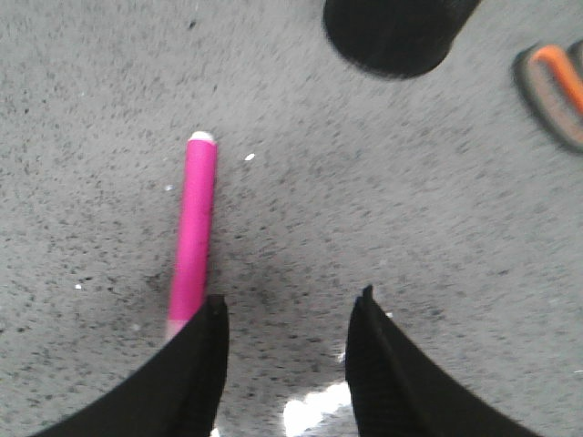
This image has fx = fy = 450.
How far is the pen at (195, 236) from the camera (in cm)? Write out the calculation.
Actual size ≈ 1.6 cm
Endpoints: (177, 235), (209, 238)
Apparent size = √((209 − 177)² + (238 − 235)²) = 32 px
Depth = focal length × actual size ÷ apparent size = 450 × 1.6 ÷ 32 = 22.5 cm
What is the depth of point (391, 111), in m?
0.265
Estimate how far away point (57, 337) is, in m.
0.220
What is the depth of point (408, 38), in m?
0.250
